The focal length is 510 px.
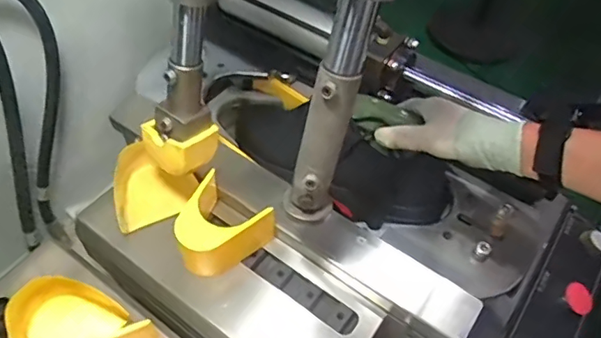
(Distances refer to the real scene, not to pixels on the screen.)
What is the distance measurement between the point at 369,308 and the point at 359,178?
0.499 ft

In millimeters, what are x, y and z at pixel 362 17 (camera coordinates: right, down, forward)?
(44, -107, 361)

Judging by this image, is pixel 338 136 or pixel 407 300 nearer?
pixel 338 136

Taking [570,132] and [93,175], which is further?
[93,175]

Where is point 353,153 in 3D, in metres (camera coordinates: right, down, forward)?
(0.062, -0.018, 0.604)

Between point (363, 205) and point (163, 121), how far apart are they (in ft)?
0.831

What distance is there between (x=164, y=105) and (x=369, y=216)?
0.890 feet

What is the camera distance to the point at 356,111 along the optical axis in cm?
61.5

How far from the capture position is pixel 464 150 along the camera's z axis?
1.756 feet

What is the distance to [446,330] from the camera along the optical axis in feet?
1.654

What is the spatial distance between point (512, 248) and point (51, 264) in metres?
0.516

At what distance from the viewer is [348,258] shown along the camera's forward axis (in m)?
0.547

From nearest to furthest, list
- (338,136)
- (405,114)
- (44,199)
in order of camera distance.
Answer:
(338,136) → (405,114) → (44,199)

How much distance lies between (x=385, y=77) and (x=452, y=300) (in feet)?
0.915

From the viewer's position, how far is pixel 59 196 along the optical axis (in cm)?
81.9

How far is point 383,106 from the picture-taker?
61.7 centimetres

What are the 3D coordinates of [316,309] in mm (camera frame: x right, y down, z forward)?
(17, 149, 543)

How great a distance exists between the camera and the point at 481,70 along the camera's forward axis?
2.097m

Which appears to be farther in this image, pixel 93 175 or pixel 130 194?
pixel 93 175

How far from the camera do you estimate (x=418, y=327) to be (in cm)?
51.7

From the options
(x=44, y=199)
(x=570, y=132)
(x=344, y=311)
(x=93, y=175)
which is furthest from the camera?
(x=93, y=175)

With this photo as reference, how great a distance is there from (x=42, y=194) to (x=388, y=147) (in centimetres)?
48.9

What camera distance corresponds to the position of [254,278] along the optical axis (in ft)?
1.825
